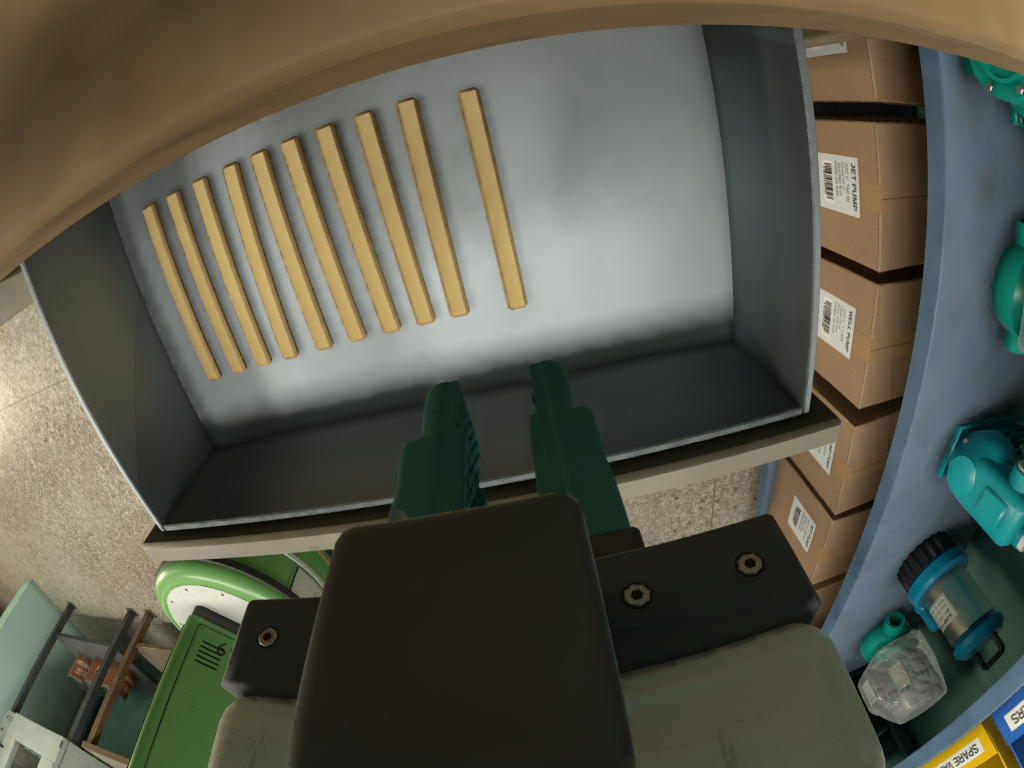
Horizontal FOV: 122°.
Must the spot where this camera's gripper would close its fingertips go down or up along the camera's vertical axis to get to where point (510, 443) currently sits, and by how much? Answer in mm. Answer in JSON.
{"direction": "down", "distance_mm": 24}

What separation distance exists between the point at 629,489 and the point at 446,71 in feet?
0.775

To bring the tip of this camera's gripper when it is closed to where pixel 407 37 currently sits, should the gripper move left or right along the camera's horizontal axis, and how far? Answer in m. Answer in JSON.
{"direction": "left", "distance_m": 0.023}

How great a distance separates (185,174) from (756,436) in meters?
0.360

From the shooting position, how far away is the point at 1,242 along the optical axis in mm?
101

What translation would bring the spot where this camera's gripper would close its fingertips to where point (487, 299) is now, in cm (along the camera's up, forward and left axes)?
(5.8, 12.4, 1.1)

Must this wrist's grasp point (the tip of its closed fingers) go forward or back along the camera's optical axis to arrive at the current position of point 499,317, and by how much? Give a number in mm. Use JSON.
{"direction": "forward", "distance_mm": 130}

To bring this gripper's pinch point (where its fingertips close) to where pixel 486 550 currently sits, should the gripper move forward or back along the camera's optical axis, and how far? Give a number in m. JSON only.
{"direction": "back", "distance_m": 0.109}

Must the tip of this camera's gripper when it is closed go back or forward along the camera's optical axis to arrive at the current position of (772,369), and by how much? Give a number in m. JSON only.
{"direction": "forward", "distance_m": 0.094}

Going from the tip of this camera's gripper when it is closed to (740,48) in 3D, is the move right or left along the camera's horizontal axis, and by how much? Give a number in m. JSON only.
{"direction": "right", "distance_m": 0.117}

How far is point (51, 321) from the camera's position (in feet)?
0.589

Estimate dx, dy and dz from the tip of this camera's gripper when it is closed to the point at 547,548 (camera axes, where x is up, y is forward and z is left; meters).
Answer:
(-0.010, -0.110, -0.007)

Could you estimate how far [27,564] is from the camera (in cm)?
148.4

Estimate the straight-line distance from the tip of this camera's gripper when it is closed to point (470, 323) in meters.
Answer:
0.140

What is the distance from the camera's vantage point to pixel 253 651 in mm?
64

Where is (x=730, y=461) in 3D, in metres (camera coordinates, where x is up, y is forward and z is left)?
(-0.038, 0.219, -0.108)

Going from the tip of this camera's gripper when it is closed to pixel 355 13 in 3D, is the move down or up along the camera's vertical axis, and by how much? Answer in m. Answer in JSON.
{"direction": "up", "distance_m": 0.098}

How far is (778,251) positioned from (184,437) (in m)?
0.394

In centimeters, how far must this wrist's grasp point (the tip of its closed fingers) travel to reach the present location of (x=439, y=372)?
15.2

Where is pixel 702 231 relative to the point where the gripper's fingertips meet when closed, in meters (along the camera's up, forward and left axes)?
(0.100, 0.108, -0.119)
